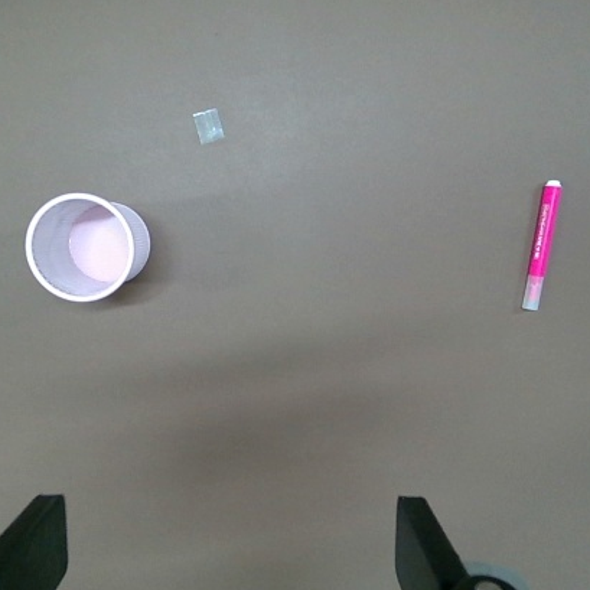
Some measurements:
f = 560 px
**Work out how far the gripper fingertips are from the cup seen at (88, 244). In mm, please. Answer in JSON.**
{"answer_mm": 432}

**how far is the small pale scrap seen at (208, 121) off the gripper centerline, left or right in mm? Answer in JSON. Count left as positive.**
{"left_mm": 49}

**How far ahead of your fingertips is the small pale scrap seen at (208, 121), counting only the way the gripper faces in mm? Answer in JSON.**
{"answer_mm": 395}

